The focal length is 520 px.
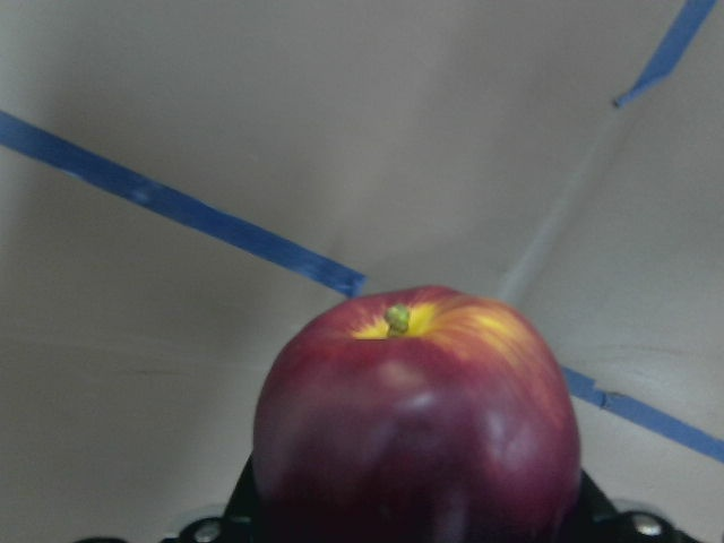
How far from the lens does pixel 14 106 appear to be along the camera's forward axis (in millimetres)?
161

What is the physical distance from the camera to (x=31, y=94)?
161 mm

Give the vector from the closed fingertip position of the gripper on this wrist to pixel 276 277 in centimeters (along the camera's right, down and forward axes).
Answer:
(-4.4, -5.6, 2.8)

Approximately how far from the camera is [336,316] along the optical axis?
0.177m

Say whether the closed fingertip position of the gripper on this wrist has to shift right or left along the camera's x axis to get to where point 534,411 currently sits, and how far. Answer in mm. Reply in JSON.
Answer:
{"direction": "right", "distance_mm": 42}

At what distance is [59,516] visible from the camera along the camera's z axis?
207 millimetres

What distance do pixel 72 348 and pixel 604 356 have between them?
0.675ft

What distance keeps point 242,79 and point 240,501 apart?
0.124 metres

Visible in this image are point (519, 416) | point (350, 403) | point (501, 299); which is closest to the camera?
point (350, 403)

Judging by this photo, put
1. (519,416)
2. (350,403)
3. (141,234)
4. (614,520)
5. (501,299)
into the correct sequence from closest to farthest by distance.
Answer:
(614,520), (350,403), (519,416), (141,234), (501,299)

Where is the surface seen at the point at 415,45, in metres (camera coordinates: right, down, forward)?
(0.016, -0.074, 0.171)

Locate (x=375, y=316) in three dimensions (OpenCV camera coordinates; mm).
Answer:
(3, 14, 173)

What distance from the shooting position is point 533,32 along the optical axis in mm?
174

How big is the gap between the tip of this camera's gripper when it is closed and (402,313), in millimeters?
46

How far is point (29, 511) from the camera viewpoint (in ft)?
0.673

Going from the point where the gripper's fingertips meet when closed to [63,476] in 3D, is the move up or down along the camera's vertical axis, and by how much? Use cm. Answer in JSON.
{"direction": "down", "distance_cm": 2.1}

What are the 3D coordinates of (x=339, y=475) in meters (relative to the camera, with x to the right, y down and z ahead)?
(-0.006, 0.049, 0.127)

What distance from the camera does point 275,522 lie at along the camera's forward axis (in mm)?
134

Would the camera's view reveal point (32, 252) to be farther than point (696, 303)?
No

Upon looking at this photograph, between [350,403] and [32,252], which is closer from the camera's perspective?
[350,403]

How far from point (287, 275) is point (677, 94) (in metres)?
0.153

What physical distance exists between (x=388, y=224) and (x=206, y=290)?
69mm

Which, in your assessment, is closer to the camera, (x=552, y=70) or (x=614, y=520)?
(x=614, y=520)

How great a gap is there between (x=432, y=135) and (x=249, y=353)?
0.103 metres

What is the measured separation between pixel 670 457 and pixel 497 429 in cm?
14.8

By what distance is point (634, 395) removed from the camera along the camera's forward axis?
0.225 meters

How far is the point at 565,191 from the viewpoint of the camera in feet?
0.632
